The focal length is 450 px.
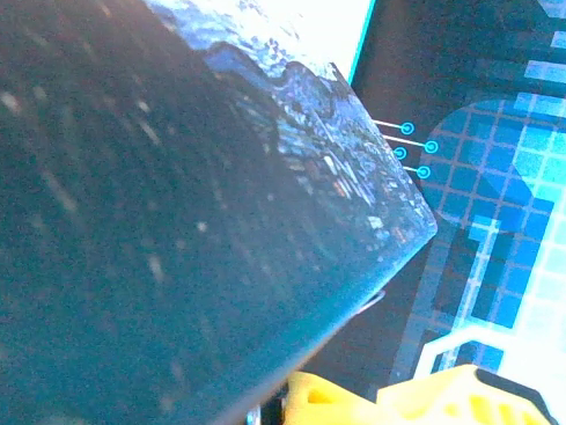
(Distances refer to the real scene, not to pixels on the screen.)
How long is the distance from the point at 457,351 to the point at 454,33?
0.444 meters

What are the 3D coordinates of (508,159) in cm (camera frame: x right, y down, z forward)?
(30.2, -7.1, 62.9)

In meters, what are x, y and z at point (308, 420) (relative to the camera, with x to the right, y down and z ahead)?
(0.004, 0.033, 0.070)

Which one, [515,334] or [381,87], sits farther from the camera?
[381,87]

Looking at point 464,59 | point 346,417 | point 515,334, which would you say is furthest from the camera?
point 464,59

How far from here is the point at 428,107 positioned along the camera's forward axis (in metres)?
0.663

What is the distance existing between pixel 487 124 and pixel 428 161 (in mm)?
89

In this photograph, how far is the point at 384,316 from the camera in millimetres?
657

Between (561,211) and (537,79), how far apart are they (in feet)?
0.581

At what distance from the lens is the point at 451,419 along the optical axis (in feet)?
0.421

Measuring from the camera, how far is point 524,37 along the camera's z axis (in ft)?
2.080

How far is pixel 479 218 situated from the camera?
2.077 ft

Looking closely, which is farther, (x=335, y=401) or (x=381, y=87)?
(x=381, y=87)

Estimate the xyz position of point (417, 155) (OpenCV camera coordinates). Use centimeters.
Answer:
(19.0, -8.0, 66.2)

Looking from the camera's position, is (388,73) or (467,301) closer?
(467,301)

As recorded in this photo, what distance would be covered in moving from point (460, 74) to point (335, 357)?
0.442 meters

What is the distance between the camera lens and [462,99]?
0.651m

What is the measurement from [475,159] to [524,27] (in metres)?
0.184

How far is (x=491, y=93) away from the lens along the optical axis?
641mm

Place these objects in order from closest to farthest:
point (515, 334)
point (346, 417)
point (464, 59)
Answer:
point (346, 417)
point (515, 334)
point (464, 59)

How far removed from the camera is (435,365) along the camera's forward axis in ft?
2.079

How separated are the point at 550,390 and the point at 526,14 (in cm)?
49.6

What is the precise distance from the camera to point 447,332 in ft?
2.075
